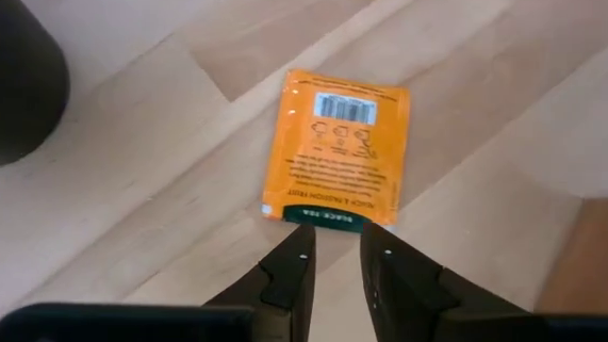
Operator: Estimate depth: the orange tea sachet @ 334,148. Report lengths in inches. Roughly is fine. Return JSON.
Robot: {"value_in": 7}
Operator: Give the depth of the point at 587,206 relative to the camera. Report lengths in inches. Roughly is fine. Return JSON.
Robot: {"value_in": 7}
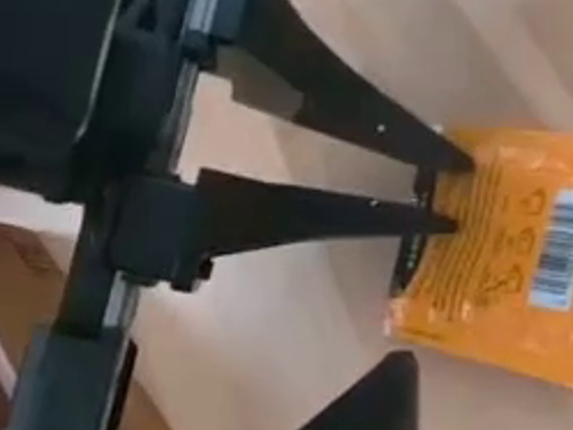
Operator: Estimate depth: the sachet @ 530,255. Report lengths in inches. Roughly is fine. Return JSON.
Robot: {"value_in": 7}
Operator: Give the depth of the point at 213,297 relative to the camera. Report lengths in inches. Roughly is fine. Return JSON.
Robot: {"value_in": 11}
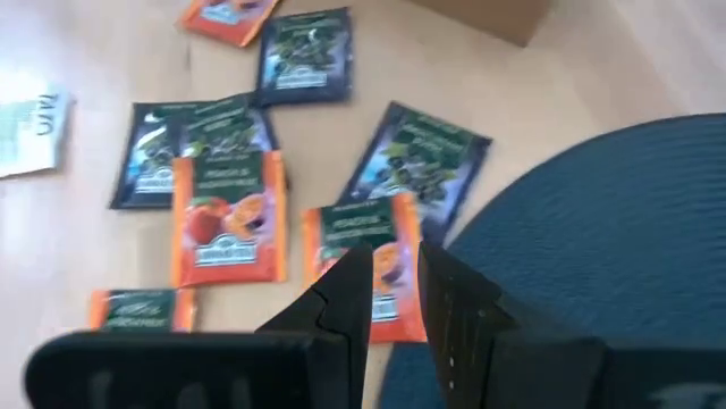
Operator: Estimate depth: the point at 150,274. Report lengths in inches. Roughly is fine. Return JSON.
Robot: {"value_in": 8}
Operator: Give the depth of the point at 397,297 relative to the camera. Report lengths in inches. Roughly is fine. Return JSON.
Robot: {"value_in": 7}
